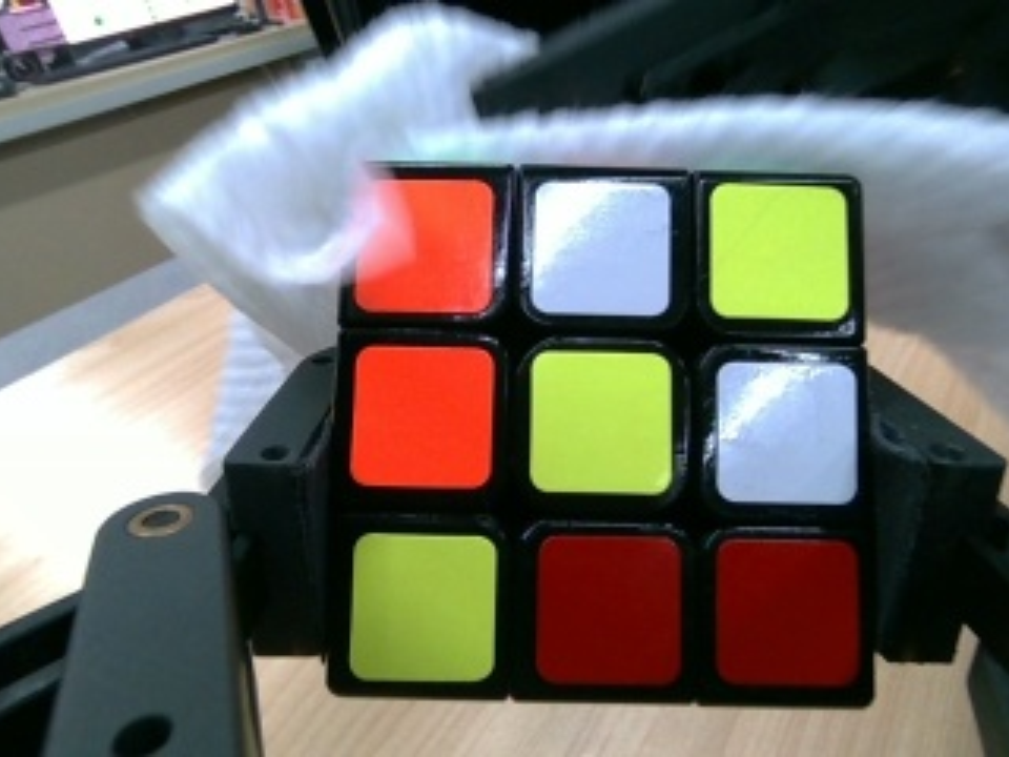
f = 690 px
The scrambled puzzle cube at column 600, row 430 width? 6.0 cm
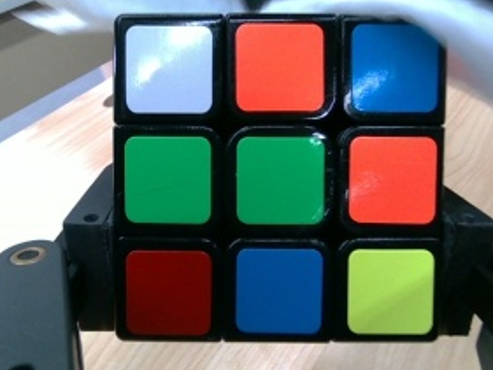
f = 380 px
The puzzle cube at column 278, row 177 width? 6.2 cm
